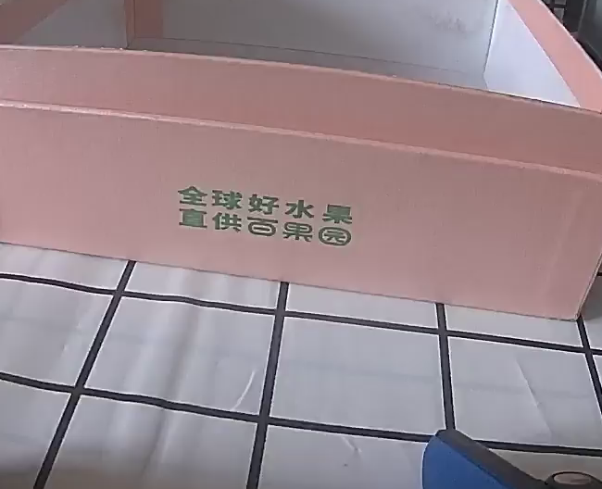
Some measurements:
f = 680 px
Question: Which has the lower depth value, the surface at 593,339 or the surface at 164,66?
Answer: the surface at 164,66

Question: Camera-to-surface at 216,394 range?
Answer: 16.7 cm

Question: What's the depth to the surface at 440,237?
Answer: 19.4 cm

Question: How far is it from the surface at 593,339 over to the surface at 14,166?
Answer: 18.3 cm

